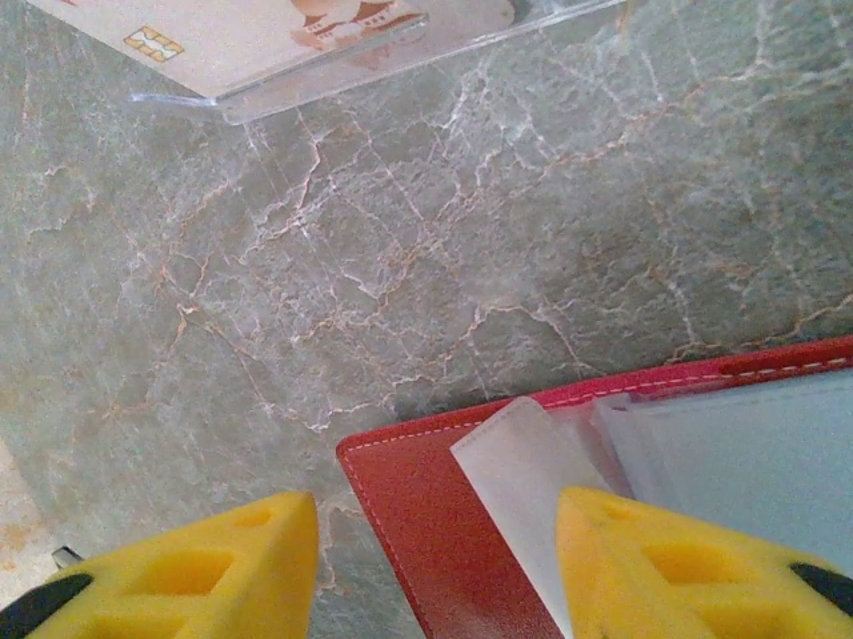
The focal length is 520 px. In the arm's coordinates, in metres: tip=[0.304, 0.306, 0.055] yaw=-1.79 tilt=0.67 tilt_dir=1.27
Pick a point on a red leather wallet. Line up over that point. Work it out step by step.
Red leather wallet: pixel (467, 586)
Spot straight below the gripper: (483, 465)
Error right in the image: about -0.011 m
Error up in the image: about -0.054 m
Image right, in the arm's axes = (cos(yaw), sin(yaw)) = (cos(-1.79), sin(-1.79)) = (-0.217, -0.976)
Image up, in the arm's axes = (-sin(yaw), cos(yaw)) = (0.976, -0.217)
Move = error right * image right + error up * image up = -0.011 * (-0.217, -0.976) + (-0.054) * (0.976, -0.217) = (-0.050, 0.022) m
Target = tip + move = (0.304, 0.306) + (-0.050, 0.022) = (0.254, 0.328) m
Length of the move = sqrt((-0.050)^2 + 0.022^2) = 0.055 m
Lined up before moving (within 0.02 m)? 0.055 >= 0.02, so no
